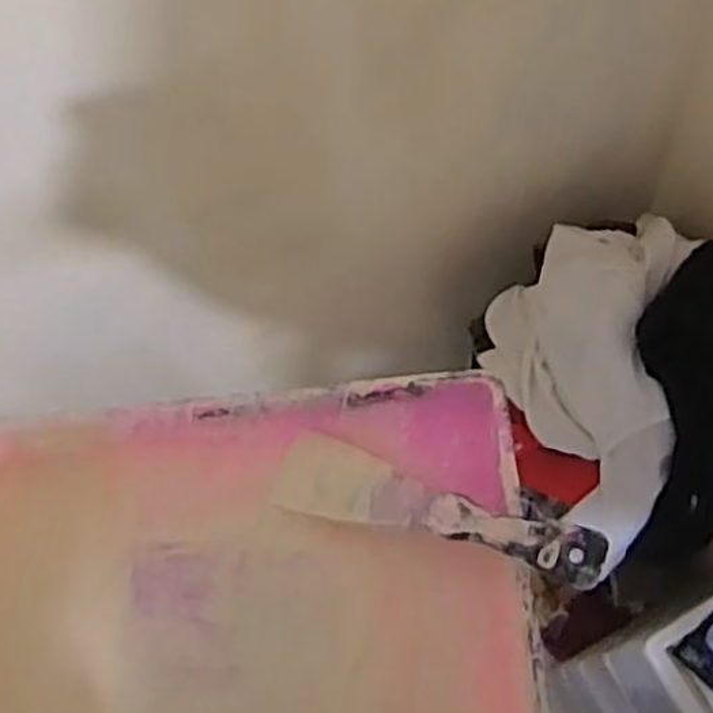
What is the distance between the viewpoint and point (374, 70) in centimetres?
93.3

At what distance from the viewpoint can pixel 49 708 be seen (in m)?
0.54

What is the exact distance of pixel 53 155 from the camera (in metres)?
0.89

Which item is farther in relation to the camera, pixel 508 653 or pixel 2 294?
pixel 2 294

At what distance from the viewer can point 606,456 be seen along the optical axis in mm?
1074

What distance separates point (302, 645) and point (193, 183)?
619 mm

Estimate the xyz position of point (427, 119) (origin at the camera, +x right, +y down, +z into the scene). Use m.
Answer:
(0.085, -0.282, 1.032)

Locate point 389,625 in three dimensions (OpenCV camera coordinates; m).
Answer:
(0.020, 0.152, 0.506)

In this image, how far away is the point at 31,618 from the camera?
0.56m

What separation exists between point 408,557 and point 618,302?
0.61 metres

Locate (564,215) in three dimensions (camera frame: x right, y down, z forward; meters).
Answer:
(0.300, -0.204, 1.247)

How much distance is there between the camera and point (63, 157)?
897 millimetres

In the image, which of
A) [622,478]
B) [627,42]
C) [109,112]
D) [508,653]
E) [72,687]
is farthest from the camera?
[622,478]

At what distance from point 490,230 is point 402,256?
13.6 centimetres

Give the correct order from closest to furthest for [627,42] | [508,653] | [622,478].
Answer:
[508,653] → [627,42] → [622,478]

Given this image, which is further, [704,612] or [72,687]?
[704,612]

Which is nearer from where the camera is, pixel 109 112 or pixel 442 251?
pixel 109 112

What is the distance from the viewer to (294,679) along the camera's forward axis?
508 mm

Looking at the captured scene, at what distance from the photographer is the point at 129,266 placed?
106.3 cm

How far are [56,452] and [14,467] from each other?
0.03 m

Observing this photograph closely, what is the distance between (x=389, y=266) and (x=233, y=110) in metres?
0.40

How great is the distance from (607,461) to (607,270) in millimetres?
239

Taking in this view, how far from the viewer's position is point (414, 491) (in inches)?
20.25
